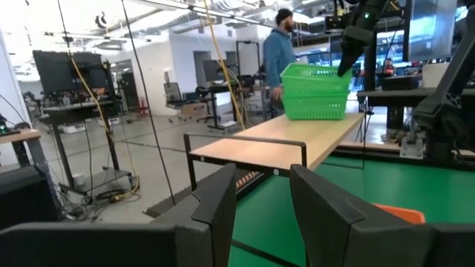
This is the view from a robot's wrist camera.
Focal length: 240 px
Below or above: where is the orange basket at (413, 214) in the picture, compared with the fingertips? below
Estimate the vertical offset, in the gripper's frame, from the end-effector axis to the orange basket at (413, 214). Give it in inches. down: 6.0 inches
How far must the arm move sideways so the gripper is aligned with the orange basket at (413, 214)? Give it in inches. right: 8.7 inches
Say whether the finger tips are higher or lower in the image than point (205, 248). higher
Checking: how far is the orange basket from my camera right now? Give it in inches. 12.6 inches
